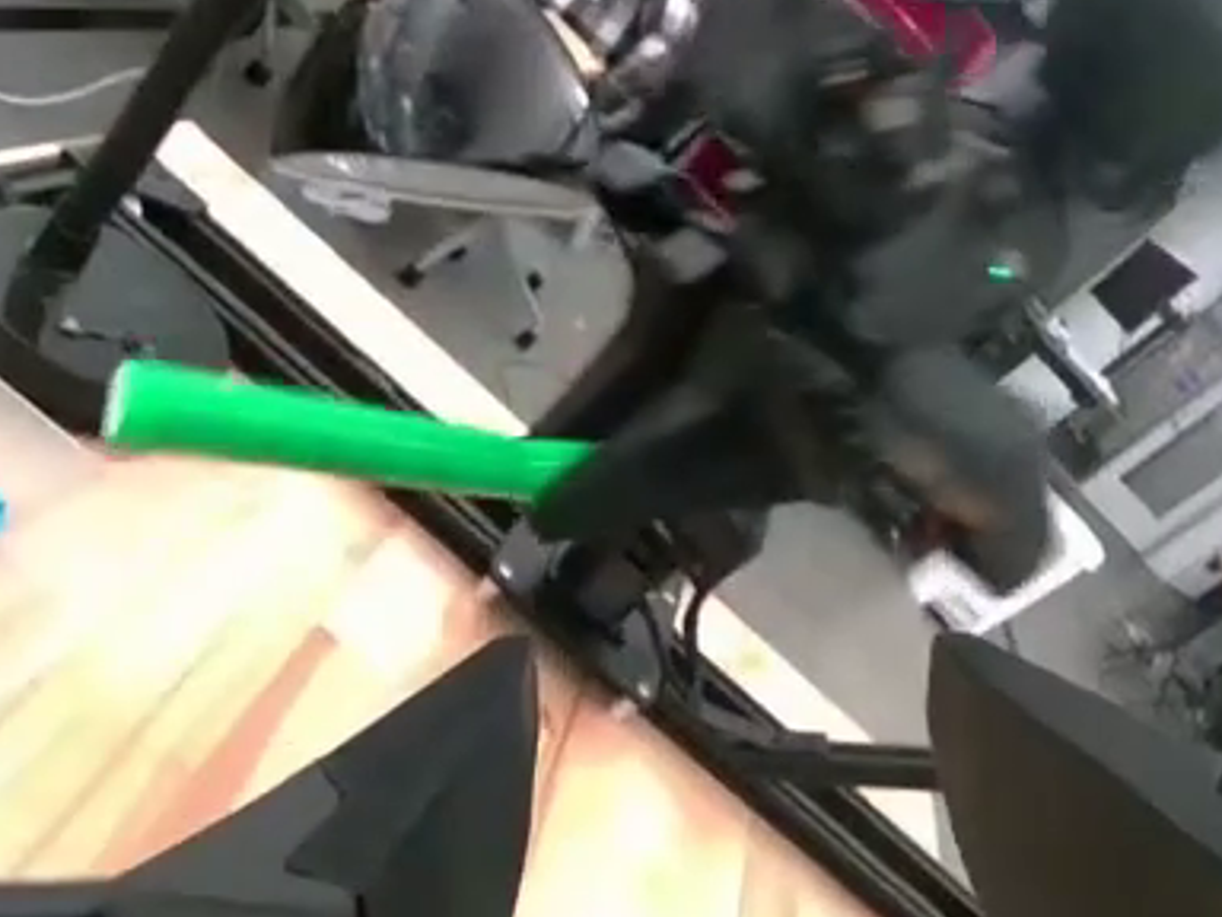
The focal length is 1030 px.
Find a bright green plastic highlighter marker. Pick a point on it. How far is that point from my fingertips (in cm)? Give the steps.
Where the fingertips would meet: pixel (743, 690), depth ≈ 11.0 cm
Bright green plastic highlighter marker: pixel (182, 409), depth ≈ 20.5 cm
Ahead = object depth - fingertip depth = 20.5 - 11.0 = 9.5 cm
Right of the fingertips ≈ -10.3 cm
Down from the fingertips ≈ -3.9 cm
Total distance = √(ahead² + right² + down²) = √(9.5² + (-10.3)² + (-3.9)²) = 14.5 cm
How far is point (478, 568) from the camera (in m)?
0.603
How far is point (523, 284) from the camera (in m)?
3.226
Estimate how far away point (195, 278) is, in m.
0.573
